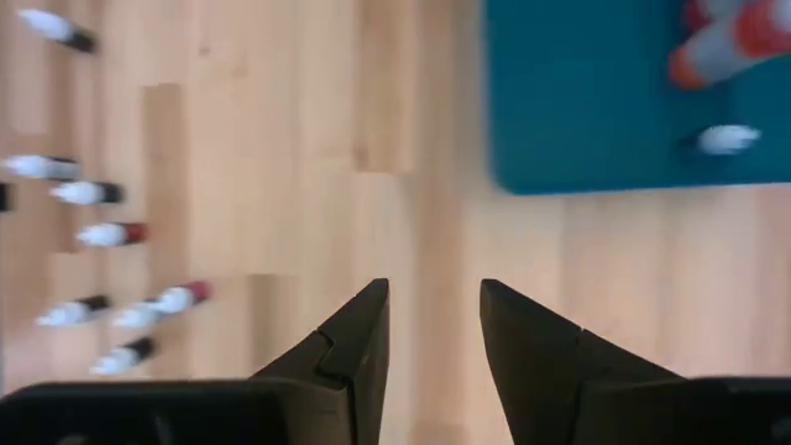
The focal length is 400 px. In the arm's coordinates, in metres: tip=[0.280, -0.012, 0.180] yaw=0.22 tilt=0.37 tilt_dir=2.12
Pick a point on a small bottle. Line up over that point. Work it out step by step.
Small bottle: at (31, 166)
Where the gripper would land: (442, 246)
Gap right in the picture ≈ -0.303 m
Gap up in the picture ≈ 0.056 m
Picture right, in the arm's axes = (cos(yaw), sin(yaw)) = (cos(0.22), sin(0.22)) = (0.976, 0.218)
Picture up, in the arm's axes = (-sin(yaw), cos(yaw)) = (-0.218, 0.976)
Move = gap right * picture right + gap up * picture up = -0.303 * (0.976, 0.218) + 0.056 * (-0.218, 0.976) = (-0.308, -0.011) m
New position = tip + move = (0.280, -0.012) + (-0.308, -0.011) = (-0.028, -0.023) m
Length of the move = sqrt((-0.308)^2 + (-0.011)^2) = 0.308 m
Lined up to begin with (within 0.02 m)? 0.308 >= 0.02, so no
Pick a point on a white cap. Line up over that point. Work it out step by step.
White cap: at (105, 234)
Where the gripper would land: (442, 246)
Gap right in the picture ≈ -0.244 m
Gap up in the picture ≈ 0.007 m
Picture right, in the arm's axes = (cos(yaw), sin(yaw)) = (cos(0.22), sin(0.22)) = (0.976, 0.218)
Picture up, in the arm's axes = (-sin(yaw), cos(yaw)) = (-0.218, 0.976)
Move = gap right * picture right + gap up * picture up = -0.244 * (0.976, 0.218) + 0.007 * (-0.218, 0.976) = (-0.240, -0.046) m
New position = tip + move = (0.280, -0.012) + (-0.240, -0.046) = (0.040, -0.058) m
Length of the move = sqrt((-0.240)^2 + (-0.046)^2) = 0.244 m
Lined up to begin with (within 0.02 m)? 0.244 >= 0.02, so no
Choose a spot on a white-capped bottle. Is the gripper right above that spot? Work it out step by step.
White-capped bottle: at (80, 192)
Where the gripper would land: (442, 246)
Gap right in the picture ≈ -0.262 m
Gap up in the picture ≈ 0.037 m
Picture right, in the arm's axes = (cos(yaw), sin(yaw)) = (cos(0.22), sin(0.22)) = (0.976, 0.218)
Picture up, in the arm's axes = (-sin(yaw), cos(yaw)) = (-0.218, 0.976)
Move = gap right * picture right + gap up * picture up = -0.262 * (0.976, 0.218) + 0.037 * (-0.218, 0.976) = (-0.264, -0.021) m
New position = tip + move = (0.280, -0.012) + (-0.264, -0.021) = (0.016, -0.033) m
Length of the move = sqrt((-0.264)^2 + (-0.021)^2) = 0.265 m
Lined up (within 0.02 m)? 0.265 >= 0.02, so no
